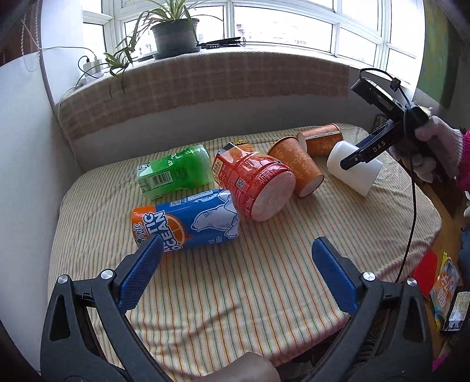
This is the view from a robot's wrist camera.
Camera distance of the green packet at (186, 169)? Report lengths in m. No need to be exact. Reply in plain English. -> Along the camera's viewing axis, the green packet at (186, 169) is 0.26 m out.
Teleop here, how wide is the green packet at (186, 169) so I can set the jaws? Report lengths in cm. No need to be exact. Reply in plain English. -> From the image, the width of the green packet at (186, 169) is estimated at 6 cm.
